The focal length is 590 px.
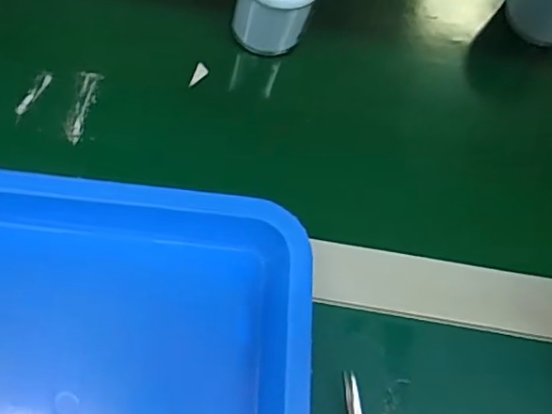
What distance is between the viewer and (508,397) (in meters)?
0.397

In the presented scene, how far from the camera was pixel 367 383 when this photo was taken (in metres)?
0.370

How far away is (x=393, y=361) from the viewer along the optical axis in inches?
14.99

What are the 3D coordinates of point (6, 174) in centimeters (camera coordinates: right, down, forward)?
(-19.2, -2.3, 38.8)

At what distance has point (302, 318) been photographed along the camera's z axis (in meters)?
0.344

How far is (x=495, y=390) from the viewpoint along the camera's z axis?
0.394m

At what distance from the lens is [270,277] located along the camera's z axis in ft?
1.216

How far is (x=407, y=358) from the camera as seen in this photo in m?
0.385

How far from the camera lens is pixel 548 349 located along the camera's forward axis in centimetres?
40.7

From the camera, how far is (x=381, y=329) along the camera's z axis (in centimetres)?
38.3
